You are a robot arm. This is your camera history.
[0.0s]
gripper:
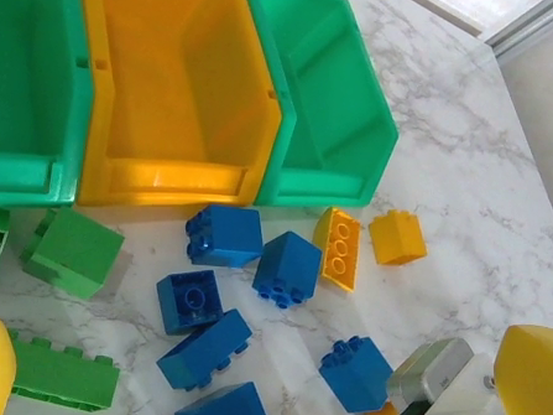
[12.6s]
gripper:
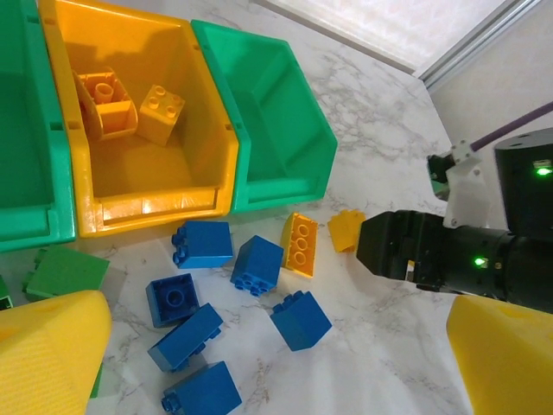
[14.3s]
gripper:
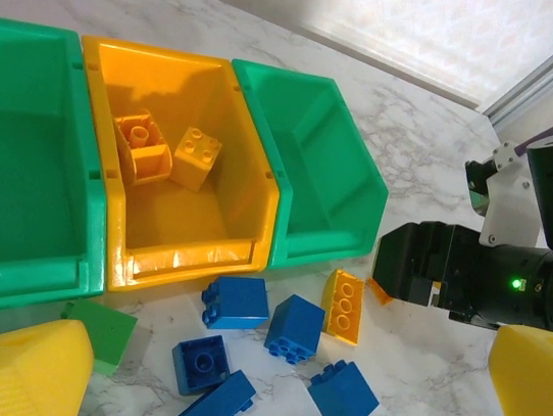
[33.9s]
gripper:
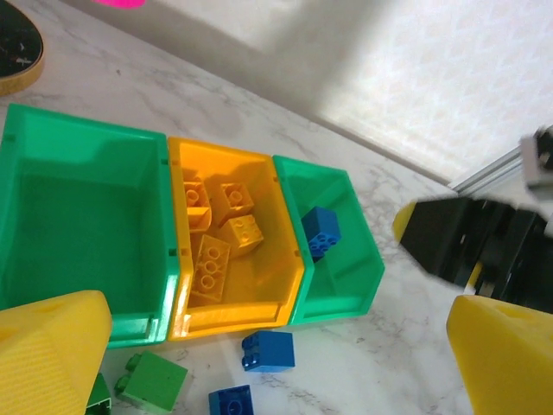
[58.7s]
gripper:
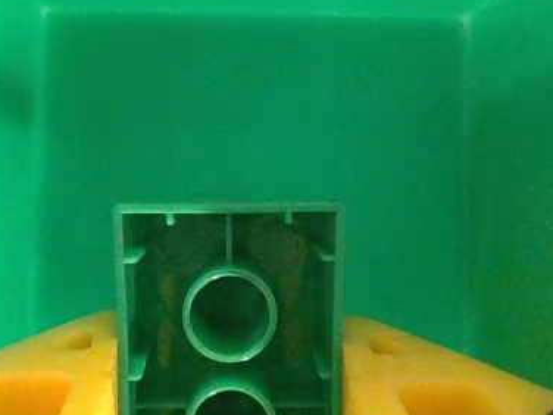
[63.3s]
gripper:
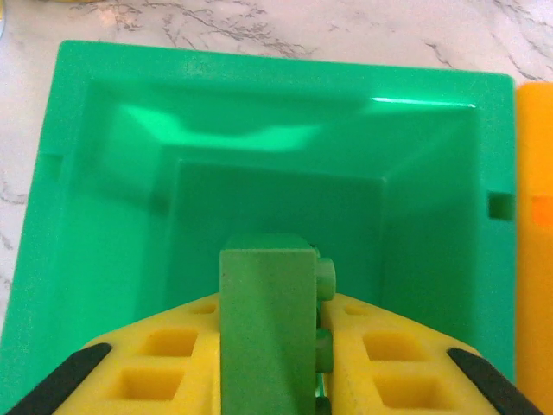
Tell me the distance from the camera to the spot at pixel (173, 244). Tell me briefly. The spot at pixel (173, 244) sits about 6.2 inches away.
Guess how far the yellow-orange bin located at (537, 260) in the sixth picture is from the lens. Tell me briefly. Somewhere near 3.1 inches.
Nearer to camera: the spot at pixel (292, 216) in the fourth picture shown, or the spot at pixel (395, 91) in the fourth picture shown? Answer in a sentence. That would be the spot at pixel (292, 216) in the fourth picture shown.
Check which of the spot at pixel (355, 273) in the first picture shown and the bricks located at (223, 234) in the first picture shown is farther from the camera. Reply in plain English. Probably the spot at pixel (355, 273) in the first picture shown.
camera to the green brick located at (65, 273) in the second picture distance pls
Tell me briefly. 8.5 inches.
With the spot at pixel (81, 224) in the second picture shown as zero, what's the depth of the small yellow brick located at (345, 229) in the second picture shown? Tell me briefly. 6.0 inches more distance.
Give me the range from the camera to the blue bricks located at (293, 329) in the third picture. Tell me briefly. About 11.9 inches from the camera.
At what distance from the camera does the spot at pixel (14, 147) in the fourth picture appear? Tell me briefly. Depth: 9.5 inches.
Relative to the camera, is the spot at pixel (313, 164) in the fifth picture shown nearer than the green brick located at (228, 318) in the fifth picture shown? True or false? false
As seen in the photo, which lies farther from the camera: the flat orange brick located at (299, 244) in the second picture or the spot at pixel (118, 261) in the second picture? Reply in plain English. The flat orange brick located at (299, 244) in the second picture, by depth.
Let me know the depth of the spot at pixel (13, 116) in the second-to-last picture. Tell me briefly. Maybe 4.5 inches.
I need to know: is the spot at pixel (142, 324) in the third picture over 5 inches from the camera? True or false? true
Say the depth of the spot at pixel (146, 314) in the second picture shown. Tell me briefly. Roughly 10.2 inches from the viewpoint.
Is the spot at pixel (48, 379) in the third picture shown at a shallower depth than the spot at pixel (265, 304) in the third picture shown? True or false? true
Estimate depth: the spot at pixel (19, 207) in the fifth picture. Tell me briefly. The depth is 4.7 inches.
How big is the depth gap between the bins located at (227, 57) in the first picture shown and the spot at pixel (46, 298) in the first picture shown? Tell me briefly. I'd say 3.3 inches.
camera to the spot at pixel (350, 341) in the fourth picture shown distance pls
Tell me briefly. Close to 16.1 inches.
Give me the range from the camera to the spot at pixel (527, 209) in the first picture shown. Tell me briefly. Somewhere near 26.3 inches.
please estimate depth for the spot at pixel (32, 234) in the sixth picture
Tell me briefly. It's 3.3 inches away.
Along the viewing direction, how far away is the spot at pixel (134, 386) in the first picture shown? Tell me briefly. Somewhere near 10.6 inches.
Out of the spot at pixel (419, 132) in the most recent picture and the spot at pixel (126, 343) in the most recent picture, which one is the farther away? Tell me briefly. the spot at pixel (419, 132) in the most recent picture
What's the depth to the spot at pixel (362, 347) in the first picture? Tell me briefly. Approximately 13.5 inches.
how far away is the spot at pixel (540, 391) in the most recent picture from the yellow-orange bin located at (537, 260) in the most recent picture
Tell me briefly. Approximately 1.1 inches.
